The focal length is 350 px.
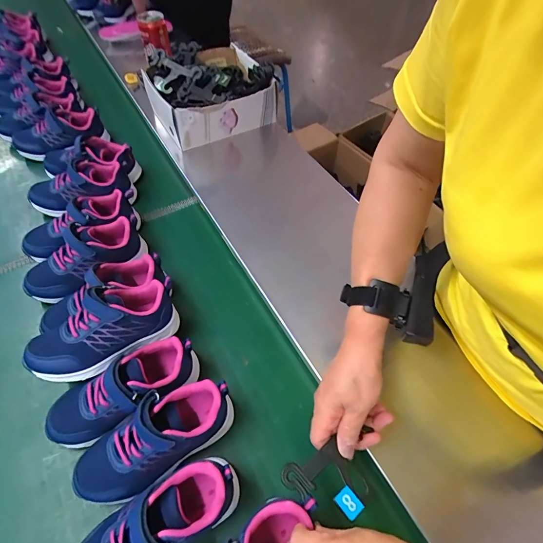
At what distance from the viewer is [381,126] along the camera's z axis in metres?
1.636

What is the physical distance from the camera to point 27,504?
37.1 cm

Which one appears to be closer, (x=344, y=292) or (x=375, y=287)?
(x=375, y=287)

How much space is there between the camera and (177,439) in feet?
1.141

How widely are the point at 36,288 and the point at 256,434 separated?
358 millimetres

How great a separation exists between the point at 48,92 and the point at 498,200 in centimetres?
94.5

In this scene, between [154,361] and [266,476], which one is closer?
[266,476]

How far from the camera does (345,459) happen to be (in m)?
0.343

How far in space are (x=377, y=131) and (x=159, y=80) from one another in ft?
3.934

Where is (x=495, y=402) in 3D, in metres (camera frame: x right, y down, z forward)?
(0.278, 0.163, 0.428)

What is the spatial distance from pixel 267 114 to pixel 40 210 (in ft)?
1.533

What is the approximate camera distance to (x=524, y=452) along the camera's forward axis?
418 millimetres

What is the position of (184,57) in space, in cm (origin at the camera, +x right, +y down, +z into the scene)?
(-18.0, -44.7, 72.1)

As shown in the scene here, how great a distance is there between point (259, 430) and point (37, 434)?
0.854ft

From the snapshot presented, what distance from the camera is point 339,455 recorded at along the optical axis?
34.5cm

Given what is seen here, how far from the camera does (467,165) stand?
0.708 ft

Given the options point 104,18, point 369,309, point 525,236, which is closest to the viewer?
point 525,236

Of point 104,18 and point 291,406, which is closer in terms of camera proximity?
point 291,406

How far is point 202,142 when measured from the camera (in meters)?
0.692

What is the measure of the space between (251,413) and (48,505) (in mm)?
231

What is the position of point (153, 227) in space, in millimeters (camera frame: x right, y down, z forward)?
(-201, -74, 590)

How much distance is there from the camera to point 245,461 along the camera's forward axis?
0.395 metres

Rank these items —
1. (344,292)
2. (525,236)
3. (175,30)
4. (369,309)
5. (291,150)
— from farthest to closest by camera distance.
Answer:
(291,150) → (175,30) → (344,292) → (369,309) → (525,236)
